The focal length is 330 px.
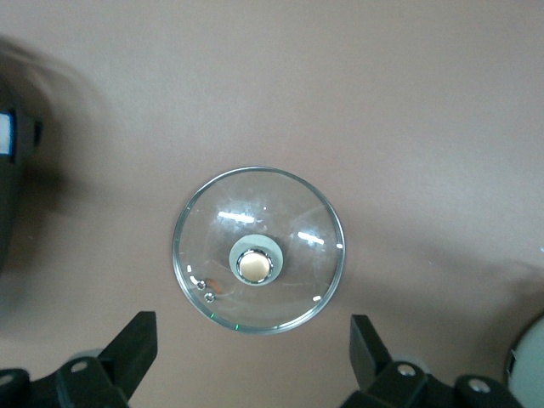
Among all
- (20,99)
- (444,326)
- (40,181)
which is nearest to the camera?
(20,99)

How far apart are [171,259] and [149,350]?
13.27 inches

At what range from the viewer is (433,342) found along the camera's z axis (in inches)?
19.06

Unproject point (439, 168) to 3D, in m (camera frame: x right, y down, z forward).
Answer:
(0.226, -0.053, 0.450)

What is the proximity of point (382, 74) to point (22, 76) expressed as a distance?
0.476 meters

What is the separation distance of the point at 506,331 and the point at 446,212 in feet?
0.675

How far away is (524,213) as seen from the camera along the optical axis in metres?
0.459

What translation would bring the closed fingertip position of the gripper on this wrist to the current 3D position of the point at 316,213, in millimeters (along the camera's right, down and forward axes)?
(68, -54, 292)

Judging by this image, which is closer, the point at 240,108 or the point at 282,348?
the point at 240,108

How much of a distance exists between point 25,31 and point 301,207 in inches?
16.85

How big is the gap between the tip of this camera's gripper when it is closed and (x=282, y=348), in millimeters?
353

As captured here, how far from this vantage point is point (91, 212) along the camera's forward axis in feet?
1.501

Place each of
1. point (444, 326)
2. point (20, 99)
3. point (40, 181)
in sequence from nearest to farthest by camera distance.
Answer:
point (20, 99) < point (40, 181) < point (444, 326)

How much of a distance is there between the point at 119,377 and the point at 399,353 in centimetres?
46.8

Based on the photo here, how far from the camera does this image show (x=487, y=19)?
1.391 ft

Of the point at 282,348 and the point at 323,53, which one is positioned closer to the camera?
the point at 323,53

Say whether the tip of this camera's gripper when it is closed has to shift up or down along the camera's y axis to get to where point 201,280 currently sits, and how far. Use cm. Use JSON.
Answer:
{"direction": "down", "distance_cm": 4.1}

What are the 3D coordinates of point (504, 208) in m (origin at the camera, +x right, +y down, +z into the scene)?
(0.322, 0.001, 0.458)

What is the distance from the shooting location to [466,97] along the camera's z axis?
0.437m

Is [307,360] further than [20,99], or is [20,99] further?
[307,360]

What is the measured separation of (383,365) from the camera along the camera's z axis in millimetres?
114

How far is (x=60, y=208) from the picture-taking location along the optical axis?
45.7 centimetres

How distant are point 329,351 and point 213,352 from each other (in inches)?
6.74

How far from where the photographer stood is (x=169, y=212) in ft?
1.502

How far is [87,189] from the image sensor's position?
0.453 meters

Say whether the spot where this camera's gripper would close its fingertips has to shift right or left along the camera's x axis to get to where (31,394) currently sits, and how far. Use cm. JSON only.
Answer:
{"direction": "left", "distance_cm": 6.2}

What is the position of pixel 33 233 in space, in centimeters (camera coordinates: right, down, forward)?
(-34.1, 3.6, 46.1)
